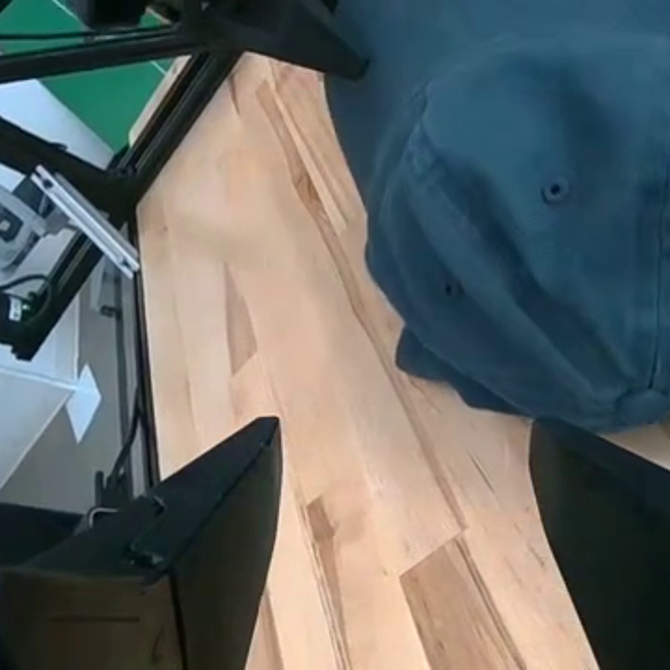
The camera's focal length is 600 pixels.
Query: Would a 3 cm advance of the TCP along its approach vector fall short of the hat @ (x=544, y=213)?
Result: yes
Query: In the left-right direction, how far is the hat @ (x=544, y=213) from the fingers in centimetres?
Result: right 3.8 cm
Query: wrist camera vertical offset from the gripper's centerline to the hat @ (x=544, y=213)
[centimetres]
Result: up 3.1 cm
